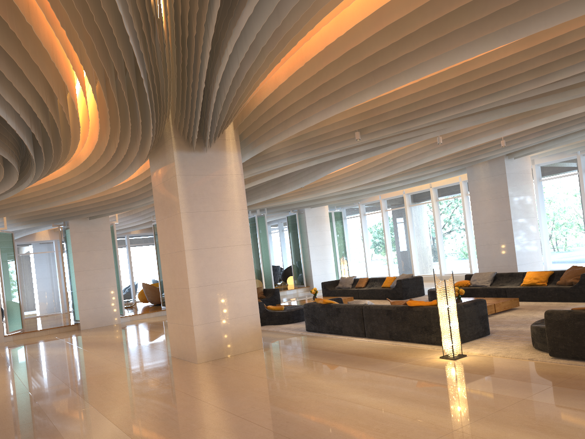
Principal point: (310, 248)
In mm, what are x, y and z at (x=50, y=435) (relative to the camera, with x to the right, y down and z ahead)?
(-2727, 1965, 5325)

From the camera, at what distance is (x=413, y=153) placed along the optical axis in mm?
12407

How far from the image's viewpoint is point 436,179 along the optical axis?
16695 millimetres

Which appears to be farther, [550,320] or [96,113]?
[96,113]

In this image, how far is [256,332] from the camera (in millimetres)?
8986

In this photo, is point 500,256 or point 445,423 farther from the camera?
point 500,256

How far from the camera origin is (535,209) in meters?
14.3

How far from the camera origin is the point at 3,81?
5.37 meters

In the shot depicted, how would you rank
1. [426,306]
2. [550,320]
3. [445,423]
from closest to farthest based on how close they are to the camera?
[445,423] → [550,320] → [426,306]

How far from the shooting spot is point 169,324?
9248 millimetres

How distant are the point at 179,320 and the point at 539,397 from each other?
6.03m

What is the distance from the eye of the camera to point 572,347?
19.0ft

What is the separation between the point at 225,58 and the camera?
4.89 metres

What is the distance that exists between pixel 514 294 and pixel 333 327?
4.40m

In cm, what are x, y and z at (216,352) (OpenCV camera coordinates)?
(-157, 174, 853)

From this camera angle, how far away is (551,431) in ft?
12.9

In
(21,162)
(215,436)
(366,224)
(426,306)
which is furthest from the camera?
(366,224)

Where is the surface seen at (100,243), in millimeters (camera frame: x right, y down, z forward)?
(-6900, -164, 16709)

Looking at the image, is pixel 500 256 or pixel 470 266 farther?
pixel 470 266

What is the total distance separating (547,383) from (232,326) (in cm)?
518

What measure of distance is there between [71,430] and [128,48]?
4.10 m

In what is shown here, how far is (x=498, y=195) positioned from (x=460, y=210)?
14.2ft

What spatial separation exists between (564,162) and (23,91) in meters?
14.3
